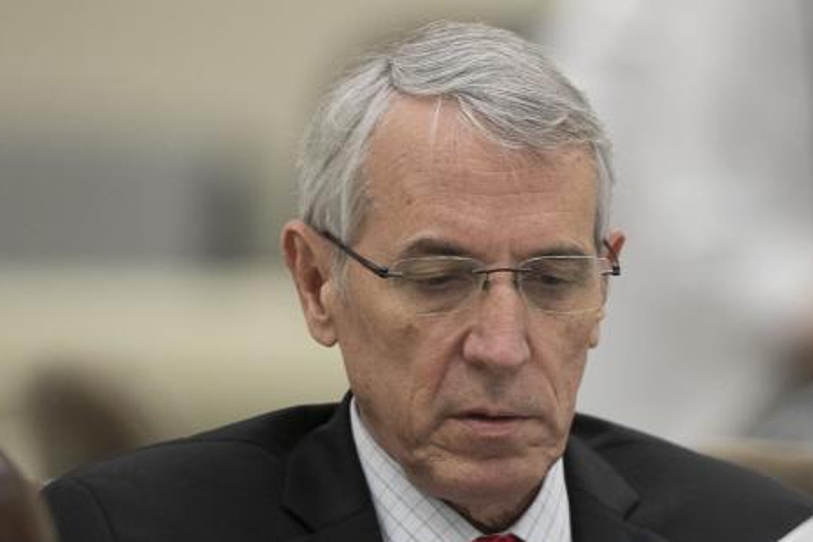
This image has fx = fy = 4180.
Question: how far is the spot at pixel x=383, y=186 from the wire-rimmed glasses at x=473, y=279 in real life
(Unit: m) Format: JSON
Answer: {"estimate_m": 0.06}

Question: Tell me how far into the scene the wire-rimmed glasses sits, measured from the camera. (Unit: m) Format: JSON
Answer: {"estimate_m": 1.97}

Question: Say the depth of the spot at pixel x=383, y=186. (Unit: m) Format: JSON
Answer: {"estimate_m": 1.96}

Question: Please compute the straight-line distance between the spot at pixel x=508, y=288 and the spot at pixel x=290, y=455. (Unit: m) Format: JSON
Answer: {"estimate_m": 0.15}

